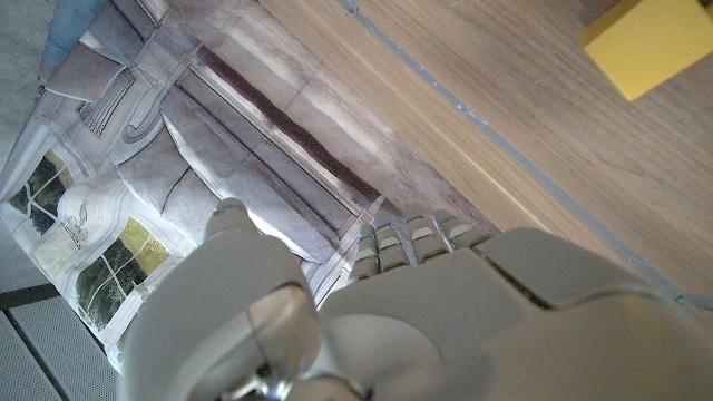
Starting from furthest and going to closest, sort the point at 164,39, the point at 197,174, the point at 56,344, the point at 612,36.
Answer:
the point at 56,344 → the point at 164,39 → the point at 197,174 → the point at 612,36

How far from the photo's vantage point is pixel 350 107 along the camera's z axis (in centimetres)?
57.3

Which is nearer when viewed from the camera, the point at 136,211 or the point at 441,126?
the point at 441,126

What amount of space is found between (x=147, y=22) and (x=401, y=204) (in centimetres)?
86.3

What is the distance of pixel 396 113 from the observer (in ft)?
1.532

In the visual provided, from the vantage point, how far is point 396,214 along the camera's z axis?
52.4 centimetres

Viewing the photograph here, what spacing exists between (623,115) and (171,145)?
79.6 centimetres

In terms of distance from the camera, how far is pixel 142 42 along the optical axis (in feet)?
2.344

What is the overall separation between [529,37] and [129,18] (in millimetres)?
987

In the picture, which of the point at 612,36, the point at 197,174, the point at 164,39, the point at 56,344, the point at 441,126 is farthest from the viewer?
the point at 56,344

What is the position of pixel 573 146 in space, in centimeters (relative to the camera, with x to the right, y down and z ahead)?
(18.3, -4.6, 20.4)

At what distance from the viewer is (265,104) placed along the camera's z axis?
1.976ft

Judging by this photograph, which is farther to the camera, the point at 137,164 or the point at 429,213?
the point at 137,164

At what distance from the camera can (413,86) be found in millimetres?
334

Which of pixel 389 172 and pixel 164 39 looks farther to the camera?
pixel 164 39

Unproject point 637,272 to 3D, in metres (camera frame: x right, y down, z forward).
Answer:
(0.307, 0.064, 0.266)

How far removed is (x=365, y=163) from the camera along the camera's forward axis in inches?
21.83

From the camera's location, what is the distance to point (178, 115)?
2.095ft

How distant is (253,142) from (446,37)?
0.486m

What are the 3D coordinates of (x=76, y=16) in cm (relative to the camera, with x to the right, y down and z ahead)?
(-73.7, -47.0, 66.5)

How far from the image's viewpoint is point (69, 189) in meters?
0.673

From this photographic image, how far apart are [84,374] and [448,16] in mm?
1620

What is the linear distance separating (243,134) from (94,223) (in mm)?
485
